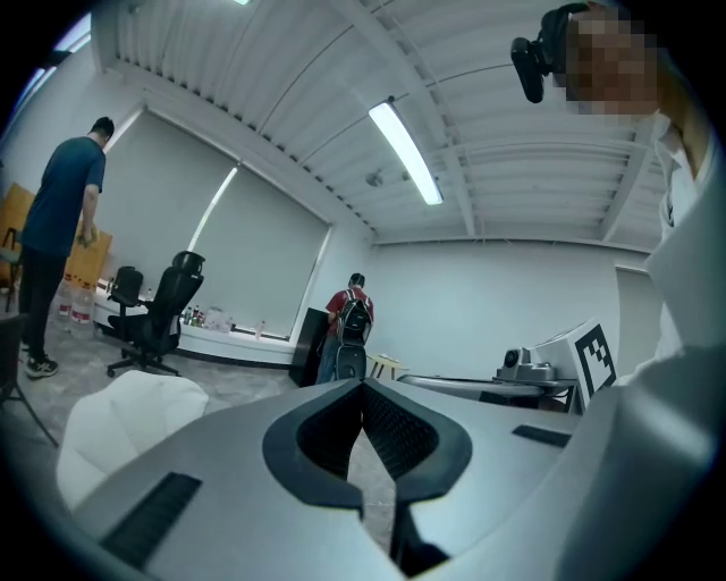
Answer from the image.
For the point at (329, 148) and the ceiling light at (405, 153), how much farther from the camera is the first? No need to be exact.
approximately 0.5 m
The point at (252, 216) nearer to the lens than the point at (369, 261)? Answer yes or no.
yes
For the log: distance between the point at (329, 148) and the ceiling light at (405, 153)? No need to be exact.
approximately 1.1 m
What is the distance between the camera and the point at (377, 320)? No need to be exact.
approximately 3.0 m
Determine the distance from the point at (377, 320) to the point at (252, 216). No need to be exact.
approximately 2.6 m
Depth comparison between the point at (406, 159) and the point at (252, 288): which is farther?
the point at (252, 288)
